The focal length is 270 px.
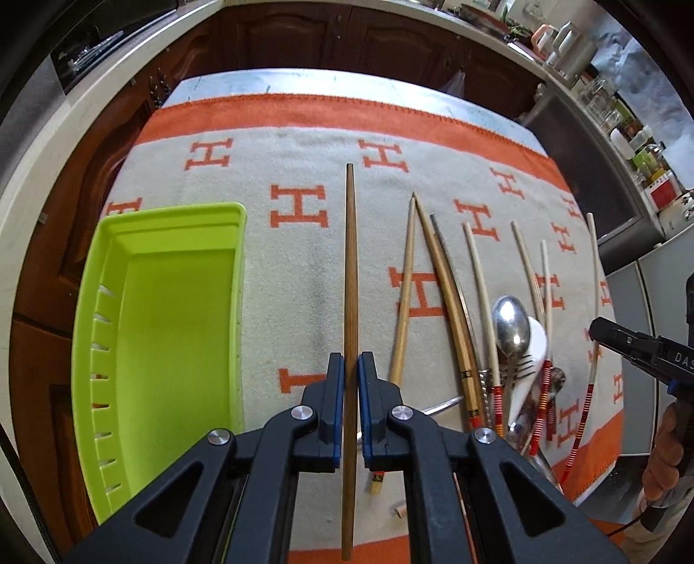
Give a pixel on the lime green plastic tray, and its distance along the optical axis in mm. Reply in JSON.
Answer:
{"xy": [169, 313], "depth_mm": 158}

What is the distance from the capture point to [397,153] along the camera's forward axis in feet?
0.81

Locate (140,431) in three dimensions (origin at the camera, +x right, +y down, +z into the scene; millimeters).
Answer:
(-143, 96, 126)

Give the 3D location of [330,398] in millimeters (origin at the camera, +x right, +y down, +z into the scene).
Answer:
(-5, 36, 85)

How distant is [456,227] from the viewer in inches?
9.04

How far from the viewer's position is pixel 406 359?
18.2cm

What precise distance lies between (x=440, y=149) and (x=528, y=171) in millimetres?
175

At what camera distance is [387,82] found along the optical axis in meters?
0.32

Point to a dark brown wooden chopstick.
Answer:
(350,260)

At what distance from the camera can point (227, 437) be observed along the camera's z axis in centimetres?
6.4

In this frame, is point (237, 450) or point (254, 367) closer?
point (237, 450)

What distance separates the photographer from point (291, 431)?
6.9 centimetres

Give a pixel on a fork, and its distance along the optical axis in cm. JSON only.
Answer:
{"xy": [521, 367], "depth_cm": 17.9}

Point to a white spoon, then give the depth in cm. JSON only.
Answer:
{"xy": [536, 347], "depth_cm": 18.3}

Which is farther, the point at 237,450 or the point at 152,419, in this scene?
the point at 152,419

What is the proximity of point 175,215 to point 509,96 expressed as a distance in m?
1.11

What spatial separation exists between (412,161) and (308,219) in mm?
135

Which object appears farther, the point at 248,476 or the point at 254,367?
the point at 254,367

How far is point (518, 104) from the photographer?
26.37 inches

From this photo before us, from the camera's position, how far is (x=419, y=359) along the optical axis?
184 millimetres

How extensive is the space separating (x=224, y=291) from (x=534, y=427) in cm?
27.6

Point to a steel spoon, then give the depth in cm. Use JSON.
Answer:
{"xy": [512, 326], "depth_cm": 19.4}
